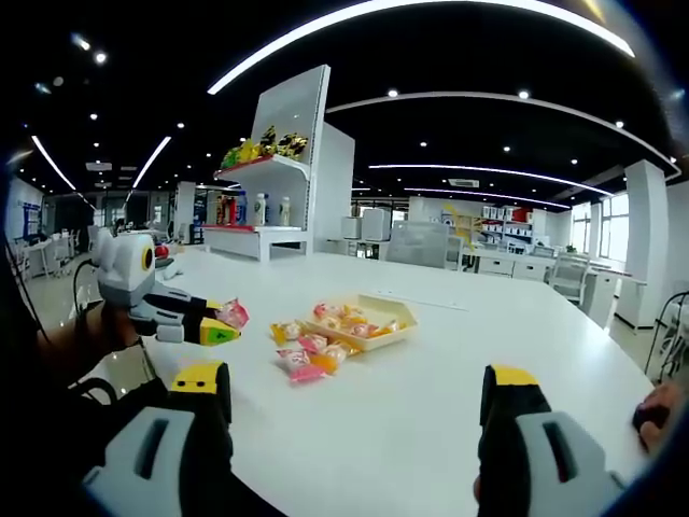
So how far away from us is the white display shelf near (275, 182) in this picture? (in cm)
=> 133 centimetres
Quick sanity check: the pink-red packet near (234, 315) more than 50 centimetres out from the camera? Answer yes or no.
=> No
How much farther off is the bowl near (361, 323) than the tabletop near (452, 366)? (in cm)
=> 9 centimetres
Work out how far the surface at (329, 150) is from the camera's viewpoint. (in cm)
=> 319 centimetres
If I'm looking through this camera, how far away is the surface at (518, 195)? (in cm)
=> 487 centimetres
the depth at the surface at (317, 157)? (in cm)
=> 127 centimetres
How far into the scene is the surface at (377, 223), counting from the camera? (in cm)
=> 272 centimetres
